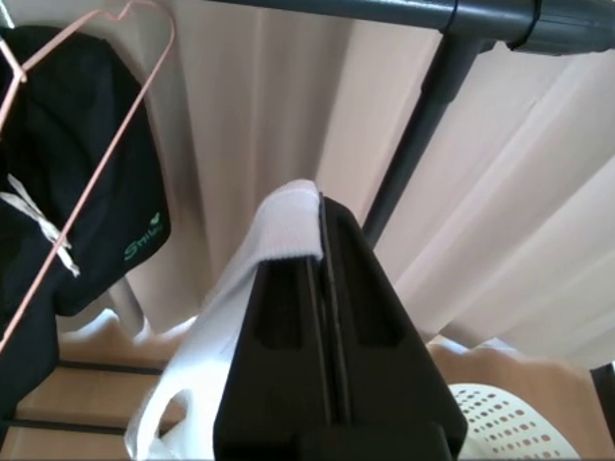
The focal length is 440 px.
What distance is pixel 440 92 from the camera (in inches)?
10.84

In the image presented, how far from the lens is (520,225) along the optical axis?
0.798 m

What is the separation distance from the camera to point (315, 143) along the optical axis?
632 mm

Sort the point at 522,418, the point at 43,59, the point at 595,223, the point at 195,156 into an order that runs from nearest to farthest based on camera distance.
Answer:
the point at 43,59 → the point at 195,156 → the point at 595,223 → the point at 522,418

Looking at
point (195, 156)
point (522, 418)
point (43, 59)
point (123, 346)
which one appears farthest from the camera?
point (123, 346)

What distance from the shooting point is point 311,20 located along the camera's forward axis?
0.486 m

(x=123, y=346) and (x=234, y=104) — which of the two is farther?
(x=123, y=346)

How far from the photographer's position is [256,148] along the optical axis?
0.706 metres

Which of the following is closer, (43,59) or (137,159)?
(43,59)

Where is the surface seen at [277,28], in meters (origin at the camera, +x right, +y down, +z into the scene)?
(-0.035, -0.239, 0.512)

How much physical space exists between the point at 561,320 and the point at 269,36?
3.504 feet

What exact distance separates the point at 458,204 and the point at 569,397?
1057 mm

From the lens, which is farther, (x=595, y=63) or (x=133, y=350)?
(x=133, y=350)

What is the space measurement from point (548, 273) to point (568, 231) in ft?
0.591

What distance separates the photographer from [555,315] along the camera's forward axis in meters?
1.148

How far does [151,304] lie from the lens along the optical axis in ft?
3.626

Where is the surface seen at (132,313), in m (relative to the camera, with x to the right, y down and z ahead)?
(-0.476, 0.227, 1.157)

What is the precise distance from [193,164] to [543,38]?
50.3cm

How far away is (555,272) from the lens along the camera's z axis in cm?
94.5

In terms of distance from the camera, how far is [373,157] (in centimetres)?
71.4

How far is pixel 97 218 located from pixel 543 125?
0.598 metres

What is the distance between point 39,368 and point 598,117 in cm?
88.7

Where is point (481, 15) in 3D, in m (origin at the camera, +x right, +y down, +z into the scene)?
(0.089, -0.110, 0.227)
